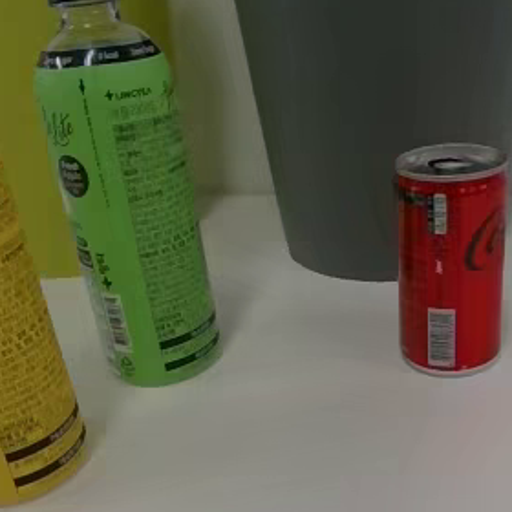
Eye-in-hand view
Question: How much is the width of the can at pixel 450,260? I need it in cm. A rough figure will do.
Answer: 5 centimeters

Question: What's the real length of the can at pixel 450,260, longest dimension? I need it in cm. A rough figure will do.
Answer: 11 centimeters

